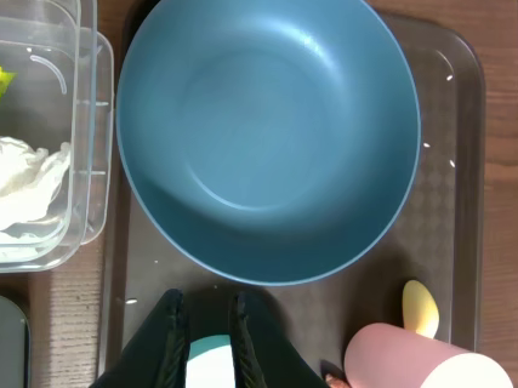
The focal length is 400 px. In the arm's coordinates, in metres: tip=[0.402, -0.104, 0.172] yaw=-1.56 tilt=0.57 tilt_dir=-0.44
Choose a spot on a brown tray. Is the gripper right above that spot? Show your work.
Brown tray: at (427, 250)
Going straight down, the gripper lands at: (132, 234)
Error right in the picture ≈ 0.243 m
Error up in the picture ≈ -0.018 m
Picture right, in the arm's axes = (cos(yaw), sin(yaw)) = (cos(-1.56), sin(-1.56)) = (0.011, -1.000)
Picture up, in the arm's axes = (-sin(yaw), cos(yaw)) = (1.000, 0.011)
Move = error right · picture right + error up · picture up = 0.243 · (0.011, -1.000) + (-0.018) · (1.000, 0.011) = (-0.015, -0.243) m
Goal = tip + move = (0.402, -0.104) + (-0.015, -0.243) = (0.387, -0.347) m
Distance to move = √((-0.015)² + (-0.243)²) = 0.243 m
Lined up (within 0.02 m)? 0.243 ≥ 0.02, so no
